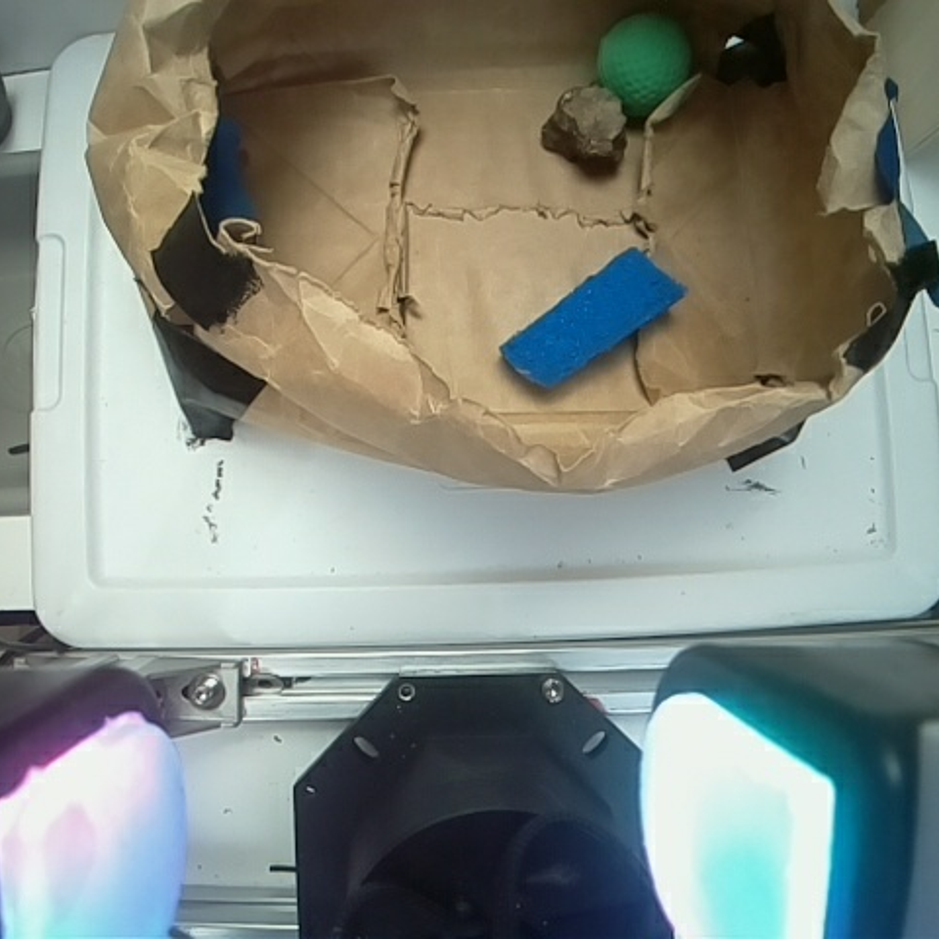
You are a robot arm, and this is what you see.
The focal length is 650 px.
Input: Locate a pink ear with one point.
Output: I'd need a view that shows the pink ear, and this one doesn't.
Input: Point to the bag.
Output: x=441, y=421
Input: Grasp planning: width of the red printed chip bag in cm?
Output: I can't tell, because I don't see any red printed chip bag.
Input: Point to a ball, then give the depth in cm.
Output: x=644, y=61, 26.3cm
